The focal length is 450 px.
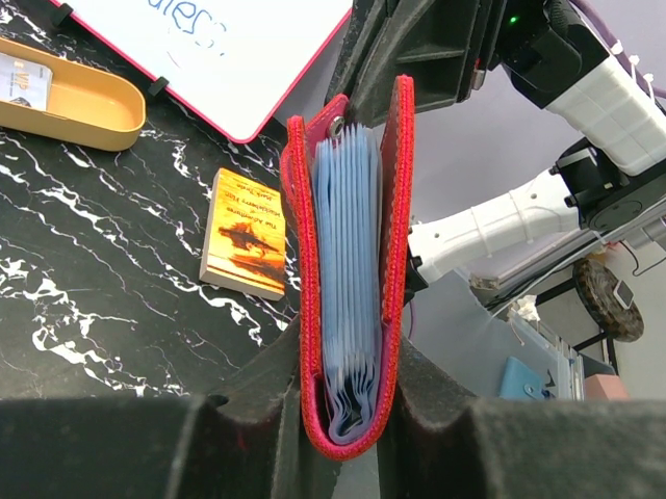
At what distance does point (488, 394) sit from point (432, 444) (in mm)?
24

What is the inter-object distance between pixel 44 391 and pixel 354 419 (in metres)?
0.411

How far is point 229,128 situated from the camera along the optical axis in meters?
0.676

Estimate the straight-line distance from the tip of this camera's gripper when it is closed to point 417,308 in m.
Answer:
0.625

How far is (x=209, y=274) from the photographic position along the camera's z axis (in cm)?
54.4

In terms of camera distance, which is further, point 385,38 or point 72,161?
point 72,161

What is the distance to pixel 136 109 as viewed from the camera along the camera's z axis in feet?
1.969

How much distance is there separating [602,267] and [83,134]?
5.755 feet

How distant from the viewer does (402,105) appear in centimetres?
9.8

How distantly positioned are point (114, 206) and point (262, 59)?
303 mm

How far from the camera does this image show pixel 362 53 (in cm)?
17.5

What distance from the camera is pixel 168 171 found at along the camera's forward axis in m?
0.615

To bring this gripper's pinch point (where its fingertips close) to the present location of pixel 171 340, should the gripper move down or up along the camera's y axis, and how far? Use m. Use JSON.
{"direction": "down", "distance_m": 0.079}

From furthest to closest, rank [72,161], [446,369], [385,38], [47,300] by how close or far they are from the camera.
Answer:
[72,161] → [47,300] → [385,38] → [446,369]

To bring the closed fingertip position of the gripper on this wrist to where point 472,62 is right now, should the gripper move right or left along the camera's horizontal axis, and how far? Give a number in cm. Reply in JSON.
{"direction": "right", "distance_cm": 6.3}

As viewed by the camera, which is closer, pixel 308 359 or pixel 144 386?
pixel 308 359

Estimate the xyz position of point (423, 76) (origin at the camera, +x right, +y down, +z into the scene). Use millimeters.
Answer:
(42, -81, 208)

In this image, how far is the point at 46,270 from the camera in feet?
1.500

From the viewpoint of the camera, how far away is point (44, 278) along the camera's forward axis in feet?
1.484

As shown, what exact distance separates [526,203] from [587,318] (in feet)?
4.984

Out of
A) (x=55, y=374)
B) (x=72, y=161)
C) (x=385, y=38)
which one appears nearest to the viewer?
(x=385, y=38)

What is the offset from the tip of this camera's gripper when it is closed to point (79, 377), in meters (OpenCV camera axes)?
(-0.238, 0.099, 0.273)

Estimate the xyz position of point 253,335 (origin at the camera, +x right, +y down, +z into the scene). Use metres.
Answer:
(-0.096, 0.104, 0.549)

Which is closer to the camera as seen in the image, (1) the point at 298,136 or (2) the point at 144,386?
(1) the point at 298,136

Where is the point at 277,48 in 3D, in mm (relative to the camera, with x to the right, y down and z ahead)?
(-81, -296, 667)

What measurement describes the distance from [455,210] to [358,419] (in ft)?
2.628

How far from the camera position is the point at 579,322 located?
1.762m
